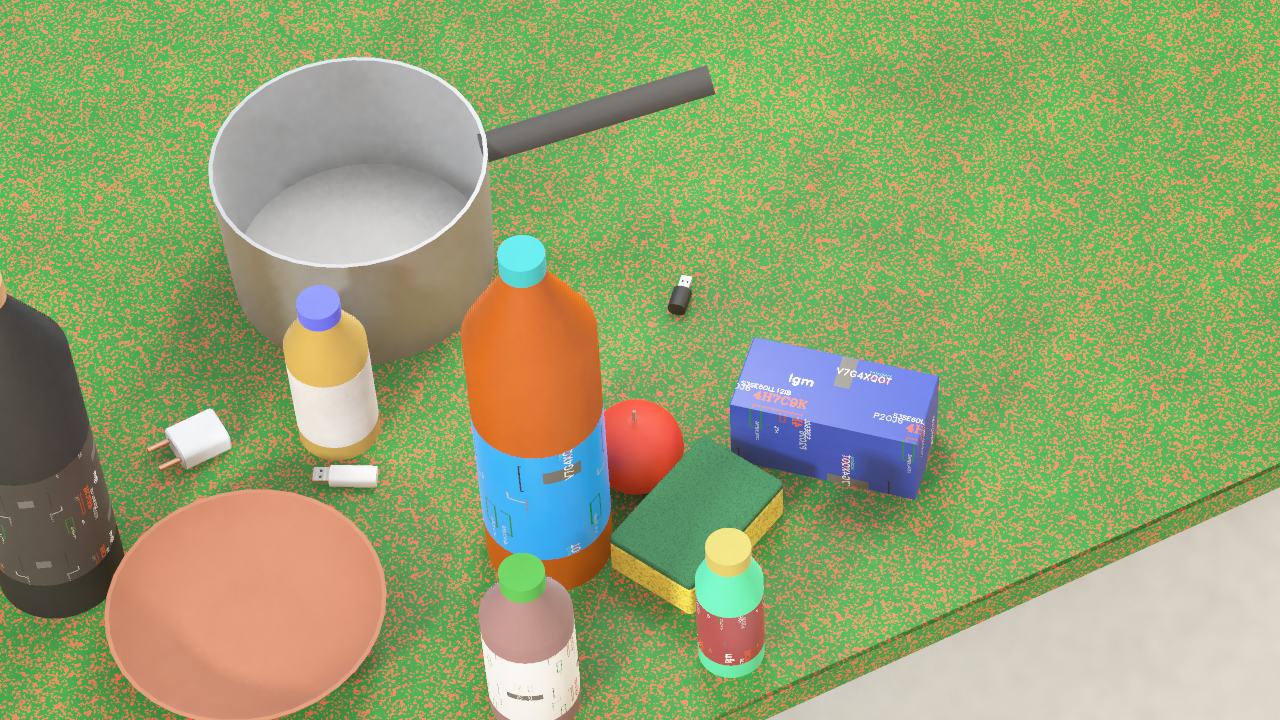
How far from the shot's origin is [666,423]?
95.34 inches

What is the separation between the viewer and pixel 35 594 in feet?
7.825

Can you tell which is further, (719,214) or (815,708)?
(815,708)

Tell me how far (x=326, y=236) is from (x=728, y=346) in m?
0.316

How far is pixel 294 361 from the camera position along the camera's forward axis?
2408 millimetres

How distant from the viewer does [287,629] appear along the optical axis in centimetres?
238.9

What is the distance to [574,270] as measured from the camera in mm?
2581

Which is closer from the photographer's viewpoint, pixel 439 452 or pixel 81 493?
pixel 81 493

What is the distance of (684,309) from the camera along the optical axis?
8.343ft

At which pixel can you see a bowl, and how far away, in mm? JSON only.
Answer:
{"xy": [245, 606], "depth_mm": 2402}

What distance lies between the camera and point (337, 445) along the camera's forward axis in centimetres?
246.7

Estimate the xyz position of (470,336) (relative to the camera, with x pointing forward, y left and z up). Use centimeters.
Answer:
(223.4, 10.8, 1.5)

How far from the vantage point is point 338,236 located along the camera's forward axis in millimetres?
2604

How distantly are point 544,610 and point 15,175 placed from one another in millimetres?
655

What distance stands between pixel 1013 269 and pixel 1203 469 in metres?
0.220

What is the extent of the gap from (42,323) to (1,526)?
0.167m

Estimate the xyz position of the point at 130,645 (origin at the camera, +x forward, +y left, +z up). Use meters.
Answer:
(2.361, 0.343, -0.192)

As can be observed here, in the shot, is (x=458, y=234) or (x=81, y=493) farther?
(x=458, y=234)

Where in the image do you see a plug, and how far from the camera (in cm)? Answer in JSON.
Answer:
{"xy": [680, 296], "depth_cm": 254.5}
